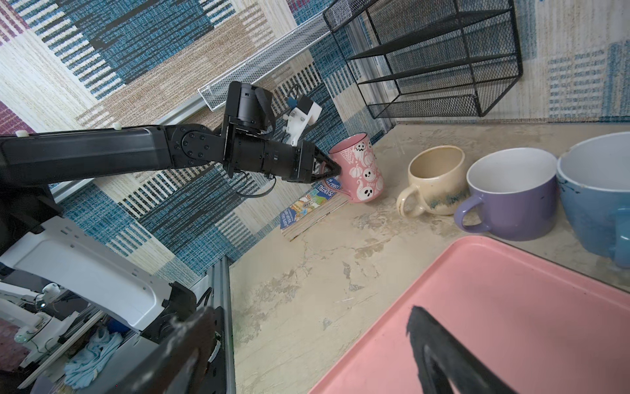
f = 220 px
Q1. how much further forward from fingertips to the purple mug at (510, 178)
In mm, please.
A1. It's 226 mm.

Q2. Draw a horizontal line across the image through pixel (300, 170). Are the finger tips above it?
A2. No.

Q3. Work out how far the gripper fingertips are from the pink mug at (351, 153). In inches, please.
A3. Something like 14.1 in.

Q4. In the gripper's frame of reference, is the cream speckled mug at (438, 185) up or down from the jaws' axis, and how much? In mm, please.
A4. It's 53 mm down.

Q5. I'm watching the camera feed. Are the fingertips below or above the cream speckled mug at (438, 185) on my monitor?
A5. In the photo, the fingertips are below the cream speckled mug at (438, 185).

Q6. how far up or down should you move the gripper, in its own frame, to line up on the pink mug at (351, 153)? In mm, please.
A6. It's 39 mm down.

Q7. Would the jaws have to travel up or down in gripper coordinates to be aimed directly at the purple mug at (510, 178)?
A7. You'd move down.

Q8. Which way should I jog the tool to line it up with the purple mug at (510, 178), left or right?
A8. For the purple mug at (510, 178), it's right.

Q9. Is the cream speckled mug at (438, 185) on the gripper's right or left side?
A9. For the cream speckled mug at (438, 185), it's right.

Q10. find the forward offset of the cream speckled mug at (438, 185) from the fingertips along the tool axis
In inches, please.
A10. The cream speckled mug at (438, 185): 9.5 in.

